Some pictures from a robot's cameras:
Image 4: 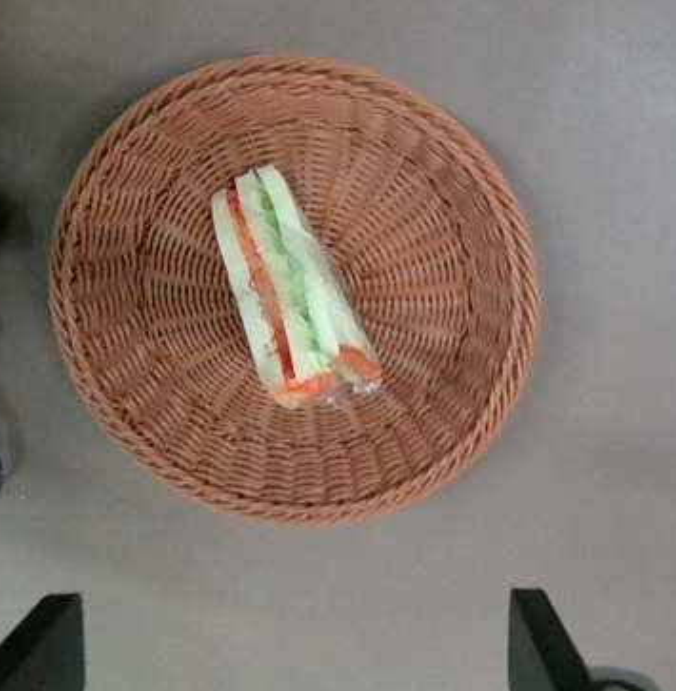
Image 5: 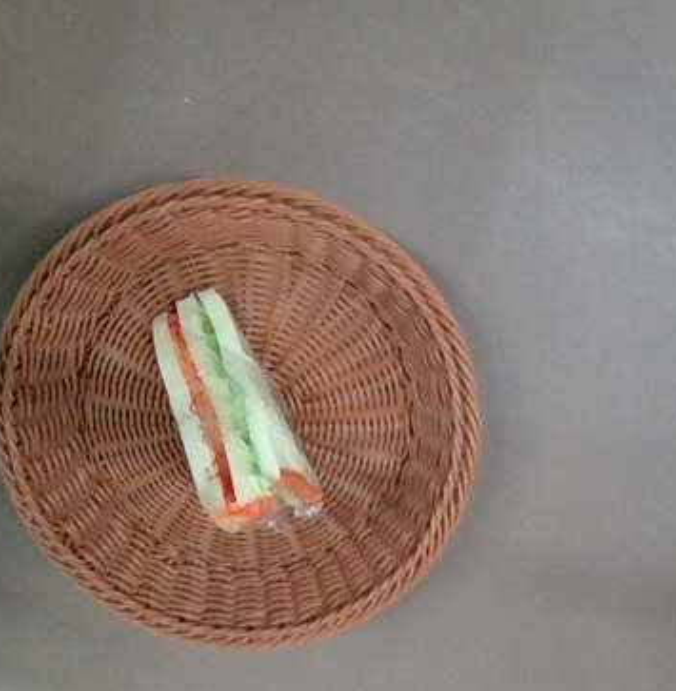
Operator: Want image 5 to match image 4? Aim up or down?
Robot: down
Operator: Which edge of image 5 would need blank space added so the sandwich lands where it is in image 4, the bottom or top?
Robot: bottom
